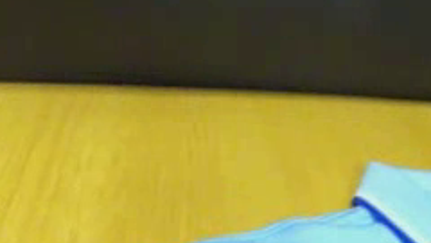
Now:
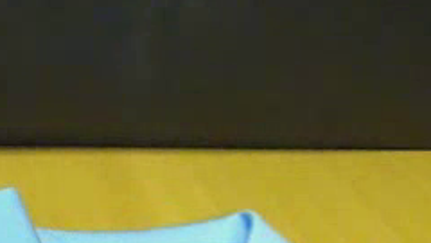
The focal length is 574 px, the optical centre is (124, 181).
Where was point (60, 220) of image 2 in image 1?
[388, 163]
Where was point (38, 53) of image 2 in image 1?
[360, 4]
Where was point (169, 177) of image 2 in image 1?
out of view
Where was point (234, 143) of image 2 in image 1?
out of view
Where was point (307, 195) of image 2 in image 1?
out of view
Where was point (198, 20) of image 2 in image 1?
out of view
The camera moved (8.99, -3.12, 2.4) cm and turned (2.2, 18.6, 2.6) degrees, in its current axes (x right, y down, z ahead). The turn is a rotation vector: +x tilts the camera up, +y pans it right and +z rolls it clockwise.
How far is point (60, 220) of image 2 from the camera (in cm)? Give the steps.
Same point in image 1: (388, 163)
Lens distortion: too large to triangulate
Estimated depth ≈ 34.9 cm
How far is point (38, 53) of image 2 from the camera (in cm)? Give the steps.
Same point in image 1: (360, 4)
Lens distortion: too large to triangulate
Estimated depth ≈ 36.7 cm
